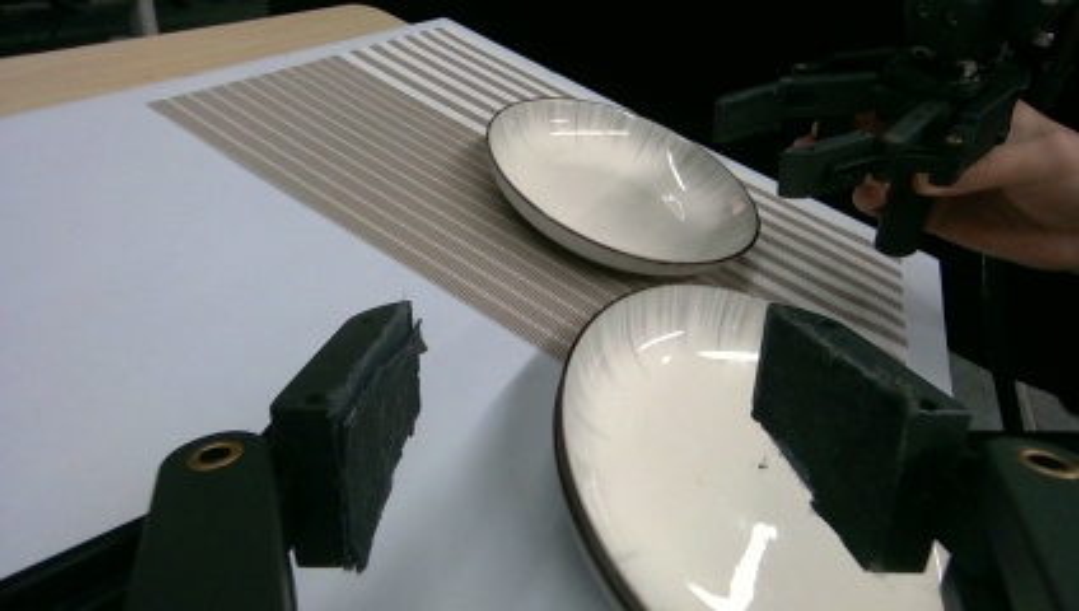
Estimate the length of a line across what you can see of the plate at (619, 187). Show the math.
Actual span ≈ 17.3 cm
Opposite edges: (489, 125), (741, 251)
Span in the image = sqrt((741 - 489)^2 + (251 - 125)^2) = 282 px
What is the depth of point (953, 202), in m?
0.313
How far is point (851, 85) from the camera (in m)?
0.291
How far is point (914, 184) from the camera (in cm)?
29.3
